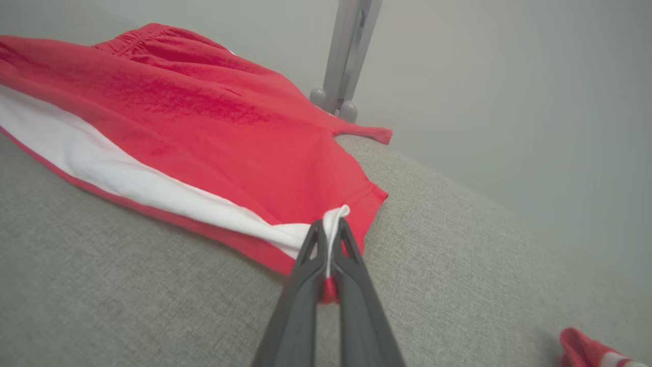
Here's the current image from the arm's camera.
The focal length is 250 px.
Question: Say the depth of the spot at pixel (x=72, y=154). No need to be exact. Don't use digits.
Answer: fourteen centimetres

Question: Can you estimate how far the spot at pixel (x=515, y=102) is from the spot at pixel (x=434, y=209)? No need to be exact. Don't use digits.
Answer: twenty-eight centimetres

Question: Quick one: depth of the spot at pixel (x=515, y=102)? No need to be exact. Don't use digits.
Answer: thirty-six centimetres

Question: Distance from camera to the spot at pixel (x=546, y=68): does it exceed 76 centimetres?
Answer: no

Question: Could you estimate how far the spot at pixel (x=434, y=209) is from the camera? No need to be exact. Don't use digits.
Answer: twenty-two centimetres

